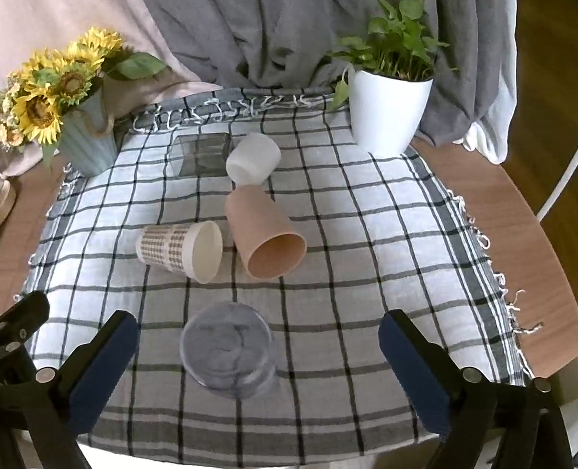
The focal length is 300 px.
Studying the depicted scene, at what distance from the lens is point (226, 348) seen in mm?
188

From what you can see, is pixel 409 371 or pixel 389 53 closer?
pixel 409 371

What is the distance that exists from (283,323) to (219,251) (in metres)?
0.120

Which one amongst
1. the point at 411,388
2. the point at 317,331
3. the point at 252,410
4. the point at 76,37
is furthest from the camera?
the point at 76,37

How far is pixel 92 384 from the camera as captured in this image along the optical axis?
0.066m

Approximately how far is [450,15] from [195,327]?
56.1cm

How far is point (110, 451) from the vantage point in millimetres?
214

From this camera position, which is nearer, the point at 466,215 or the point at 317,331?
the point at 317,331

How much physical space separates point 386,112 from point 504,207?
0.901 feet

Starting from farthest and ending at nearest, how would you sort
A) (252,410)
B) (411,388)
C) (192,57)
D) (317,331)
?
(192,57) → (317,331) → (252,410) → (411,388)

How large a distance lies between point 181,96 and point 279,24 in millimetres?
269

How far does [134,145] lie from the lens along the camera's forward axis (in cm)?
53.4

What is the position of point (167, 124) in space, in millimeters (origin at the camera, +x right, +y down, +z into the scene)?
(-255, -235, 558)

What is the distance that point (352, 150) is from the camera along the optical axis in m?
0.498

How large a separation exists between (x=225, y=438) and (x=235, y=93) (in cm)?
59.2

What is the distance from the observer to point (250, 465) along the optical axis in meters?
0.222

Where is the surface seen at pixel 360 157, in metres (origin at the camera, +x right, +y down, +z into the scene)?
(0.124, -0.130, 0.486)

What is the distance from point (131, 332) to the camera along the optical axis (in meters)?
0.095

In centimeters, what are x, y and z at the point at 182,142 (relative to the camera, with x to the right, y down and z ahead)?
(-17.8, -15.6, 46.0)

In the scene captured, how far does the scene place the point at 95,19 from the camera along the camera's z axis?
13.64 inches

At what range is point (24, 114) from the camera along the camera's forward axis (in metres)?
0.277

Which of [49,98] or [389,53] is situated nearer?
[49,98]

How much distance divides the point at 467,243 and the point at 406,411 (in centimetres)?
24.6
